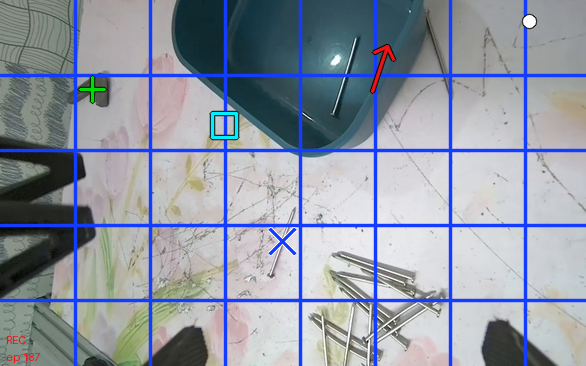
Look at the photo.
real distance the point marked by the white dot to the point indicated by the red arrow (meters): 0.109
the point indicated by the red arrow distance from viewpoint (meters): 0.256
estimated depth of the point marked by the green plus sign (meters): 0.550
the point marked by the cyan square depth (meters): 0.382
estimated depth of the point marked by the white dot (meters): 0.195
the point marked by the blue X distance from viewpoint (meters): 0.326
